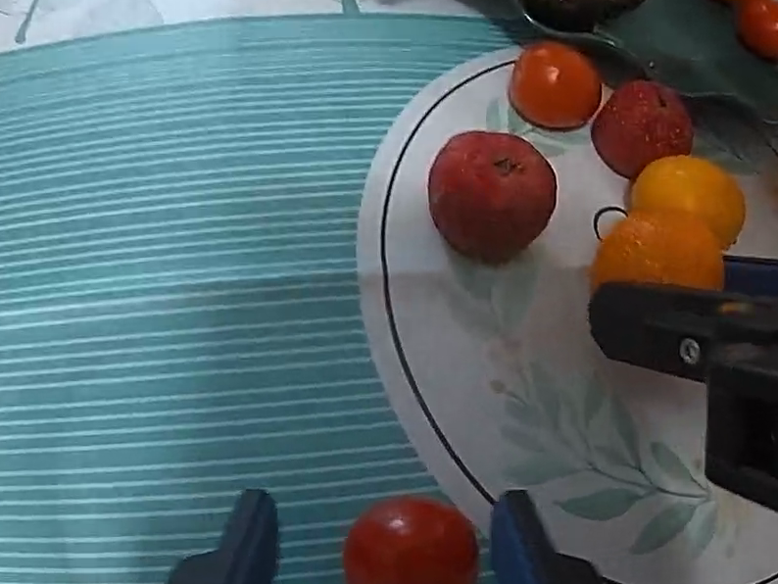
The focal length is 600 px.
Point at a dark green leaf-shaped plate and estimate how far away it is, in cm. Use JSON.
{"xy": [681, 38], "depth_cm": 21.0}
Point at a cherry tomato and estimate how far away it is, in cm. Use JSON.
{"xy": [556, 86], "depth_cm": 16.7}
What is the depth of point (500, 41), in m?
0.199
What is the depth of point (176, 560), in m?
0.128
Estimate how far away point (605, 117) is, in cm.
17.1
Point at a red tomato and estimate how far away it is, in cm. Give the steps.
Pixel: (409, 556)
Edges: (343, 559), (477, 559)
Size in the image = 477 - 343 = 134 px
True size ≈ 2.7 cm
Distance from the camera = focal length · true size / size in the image = 600 · 2.7 / 134 = 12.1 cm
